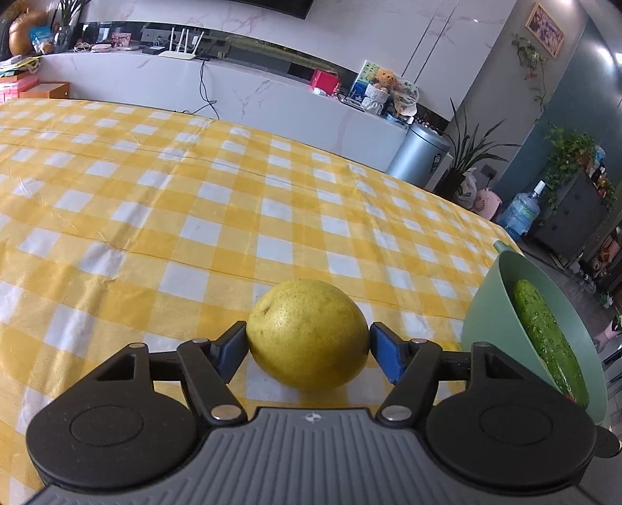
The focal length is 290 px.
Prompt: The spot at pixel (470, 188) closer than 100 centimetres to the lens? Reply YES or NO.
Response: NO

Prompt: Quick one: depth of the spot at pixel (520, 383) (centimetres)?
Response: 6.1 centimetres

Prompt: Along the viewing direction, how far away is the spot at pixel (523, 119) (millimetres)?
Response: 1671 millimetres

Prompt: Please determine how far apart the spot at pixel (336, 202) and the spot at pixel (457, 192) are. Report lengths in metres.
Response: 1.927 metres

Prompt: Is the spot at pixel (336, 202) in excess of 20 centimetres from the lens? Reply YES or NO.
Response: YES

